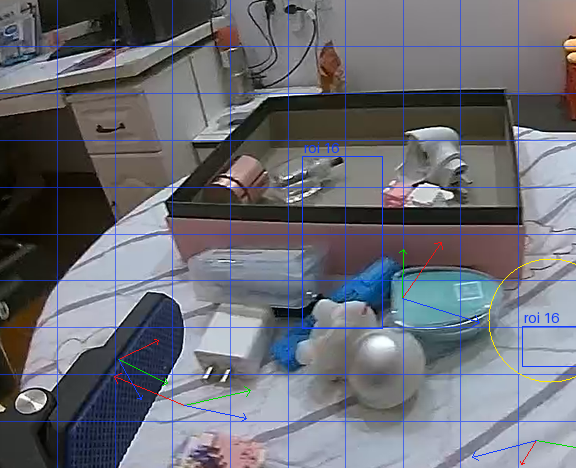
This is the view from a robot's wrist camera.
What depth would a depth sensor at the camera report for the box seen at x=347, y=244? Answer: about 0.346 m
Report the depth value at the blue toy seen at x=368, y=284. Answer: about 0.313 m
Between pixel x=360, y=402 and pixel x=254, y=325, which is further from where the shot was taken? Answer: pixel x=254, y=325
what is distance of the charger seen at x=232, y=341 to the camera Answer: about 0.304 m
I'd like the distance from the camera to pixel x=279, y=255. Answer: about 0.322 m
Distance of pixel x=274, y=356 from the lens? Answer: about 0.303 m
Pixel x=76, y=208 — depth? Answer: about 2.177 m
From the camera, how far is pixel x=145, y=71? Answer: about 1.232 m
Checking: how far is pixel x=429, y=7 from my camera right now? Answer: about 1.292 m
